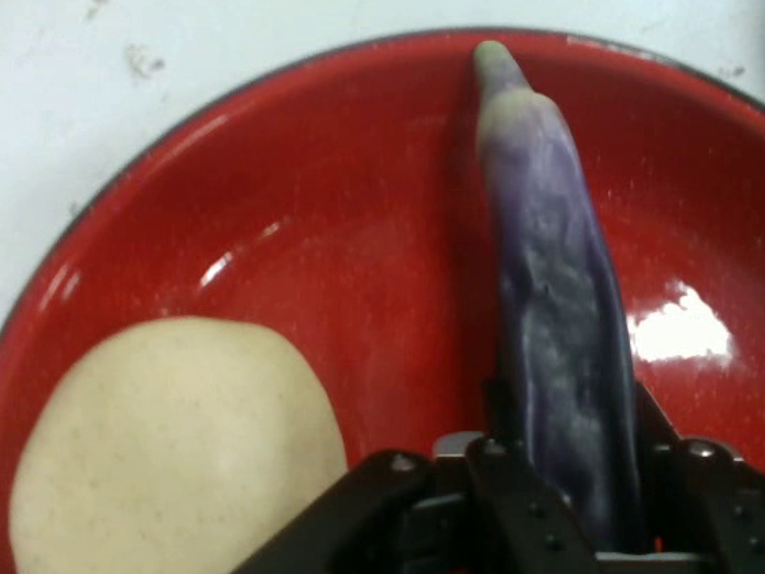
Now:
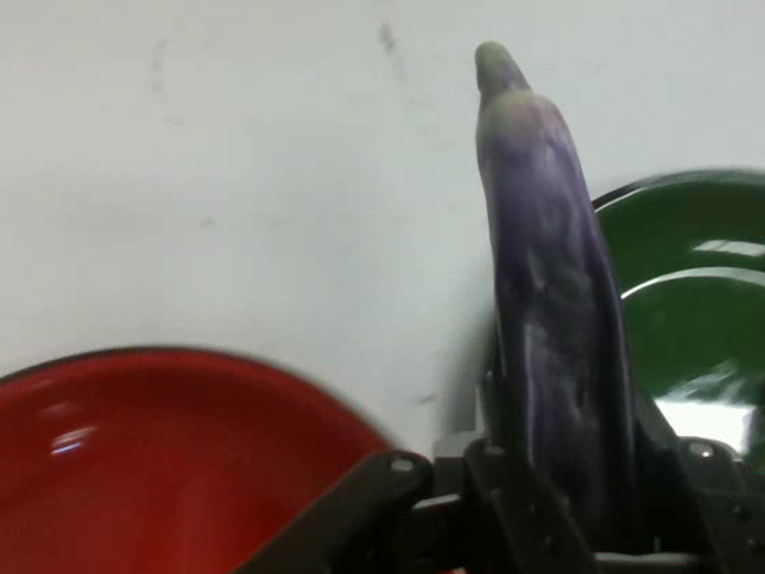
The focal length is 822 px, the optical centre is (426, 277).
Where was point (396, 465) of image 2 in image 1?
on the gripper
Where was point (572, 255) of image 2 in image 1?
moved
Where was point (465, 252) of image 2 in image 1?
out of view
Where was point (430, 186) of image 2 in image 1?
out of view
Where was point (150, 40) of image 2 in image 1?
out of view
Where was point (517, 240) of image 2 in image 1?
moved
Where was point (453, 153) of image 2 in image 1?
out of view
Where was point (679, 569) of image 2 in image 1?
on the gripper
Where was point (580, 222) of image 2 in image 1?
moved
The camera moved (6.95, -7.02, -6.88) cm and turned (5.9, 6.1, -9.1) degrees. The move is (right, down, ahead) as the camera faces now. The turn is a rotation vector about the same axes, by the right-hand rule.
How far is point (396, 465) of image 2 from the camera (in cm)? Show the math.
In image 1: it moves with the camera, so can't triangulate
Depth ~ 13.4 cm
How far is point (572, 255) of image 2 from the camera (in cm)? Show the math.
In image 1: it moved, so can't triangulate
Depth ~ 16.4 cm
